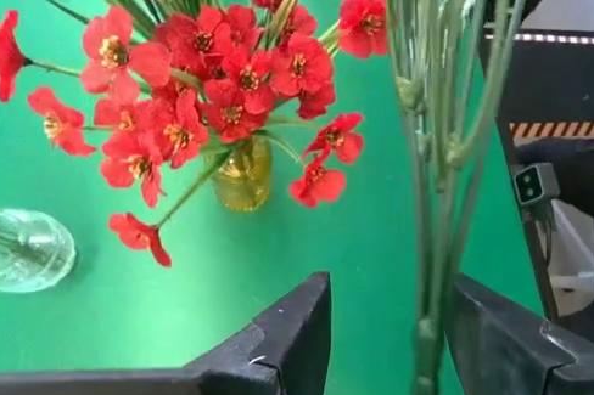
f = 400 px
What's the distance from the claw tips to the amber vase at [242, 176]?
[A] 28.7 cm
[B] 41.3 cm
A
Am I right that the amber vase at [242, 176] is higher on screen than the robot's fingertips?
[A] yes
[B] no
A
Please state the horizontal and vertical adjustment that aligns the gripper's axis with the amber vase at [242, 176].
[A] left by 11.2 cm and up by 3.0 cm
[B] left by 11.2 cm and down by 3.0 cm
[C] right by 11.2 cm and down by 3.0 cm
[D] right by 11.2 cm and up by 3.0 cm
B
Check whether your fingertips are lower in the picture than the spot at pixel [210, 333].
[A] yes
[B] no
B
